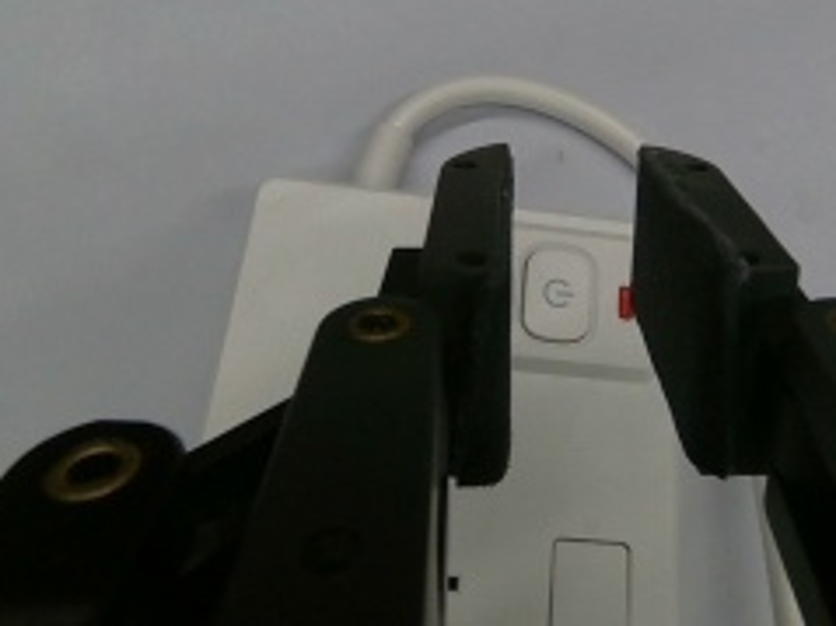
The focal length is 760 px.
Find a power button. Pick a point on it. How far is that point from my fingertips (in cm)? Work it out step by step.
Where the fingertips would meet: pixel (589, 220), depth ≈ 11.2 cm
Power button: pixel (561, 267), depth ≈ 15.2 cm
Ahead = object depth - fingertip depth = 15.2 - 11.2 = 4.0 cm
Right of the fingertips ≈ -0.2 cm
Down from the fingertips ≈ 1.0 cm
Straight-line distance = √(ahead² + right² + down²) = √(4.0² + (-0.2)² + 1.0²) = 4.1 cm
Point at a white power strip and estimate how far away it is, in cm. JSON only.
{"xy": [564, 536], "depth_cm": 13.6}
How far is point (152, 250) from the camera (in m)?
0.169
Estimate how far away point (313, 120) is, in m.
0.187
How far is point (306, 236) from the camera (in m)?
0.149
